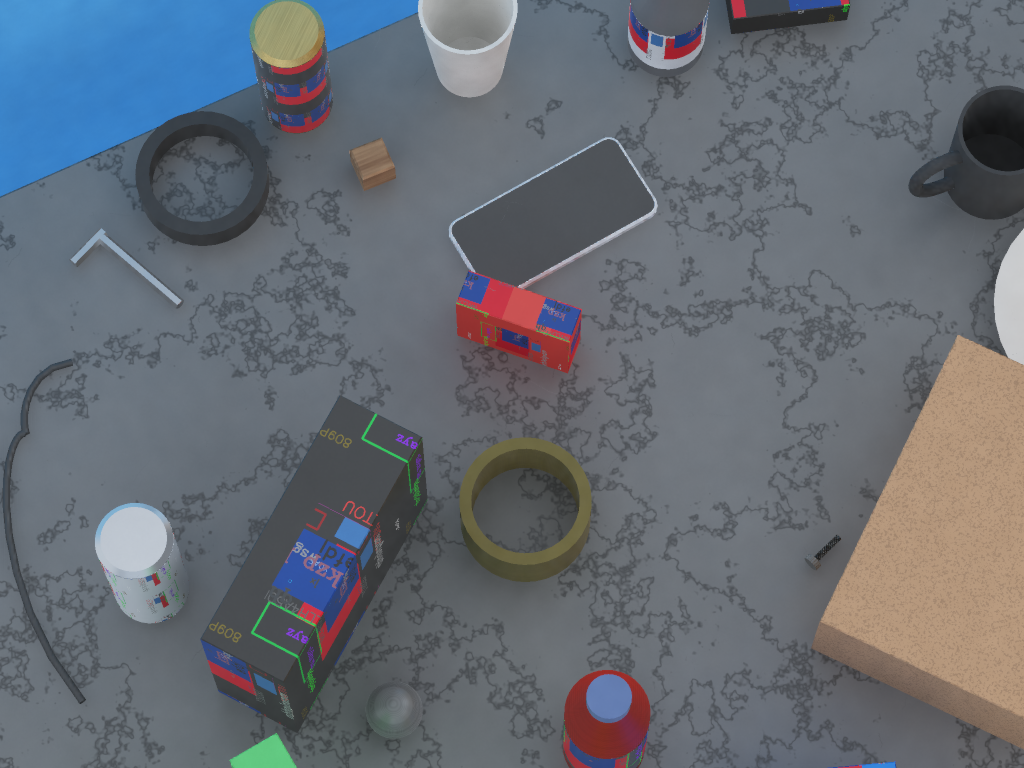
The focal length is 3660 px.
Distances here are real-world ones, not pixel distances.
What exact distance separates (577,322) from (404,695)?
0.290 meters

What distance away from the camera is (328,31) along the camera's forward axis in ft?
10.114

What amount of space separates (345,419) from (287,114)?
0.973 ft

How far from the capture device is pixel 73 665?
2579 millimetres

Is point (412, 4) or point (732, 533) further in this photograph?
point (412, 4)

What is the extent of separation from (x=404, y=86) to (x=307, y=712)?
47.8cm

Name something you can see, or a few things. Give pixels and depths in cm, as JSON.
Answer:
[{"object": "can", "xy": [142, 562], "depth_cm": 246.3}]

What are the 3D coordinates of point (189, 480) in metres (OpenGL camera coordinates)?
(-0.230, -0.069, -2.619)

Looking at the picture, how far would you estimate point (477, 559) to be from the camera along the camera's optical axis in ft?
8.514

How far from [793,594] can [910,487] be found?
12.4 centimetres

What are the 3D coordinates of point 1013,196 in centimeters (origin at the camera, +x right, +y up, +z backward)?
(36.1, 13.5, -263.6)

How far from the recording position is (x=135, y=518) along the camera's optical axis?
2.472 metres

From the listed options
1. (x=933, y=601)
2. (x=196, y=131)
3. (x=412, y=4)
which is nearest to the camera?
(x=933, y=601)

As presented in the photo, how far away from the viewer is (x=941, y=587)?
2512mm

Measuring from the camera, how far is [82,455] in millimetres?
2625

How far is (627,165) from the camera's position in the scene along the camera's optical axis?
2682mm

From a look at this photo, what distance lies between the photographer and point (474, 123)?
2701 mm
